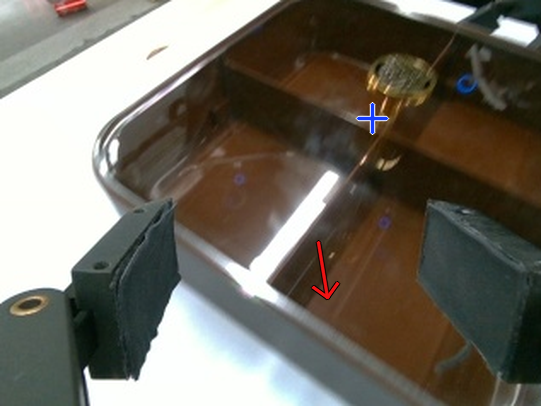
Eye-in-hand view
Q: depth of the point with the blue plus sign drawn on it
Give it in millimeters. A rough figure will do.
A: 294 mm
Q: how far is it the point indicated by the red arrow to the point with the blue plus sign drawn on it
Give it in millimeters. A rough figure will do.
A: 155 mm
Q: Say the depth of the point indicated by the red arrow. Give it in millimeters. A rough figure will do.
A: 210 mm
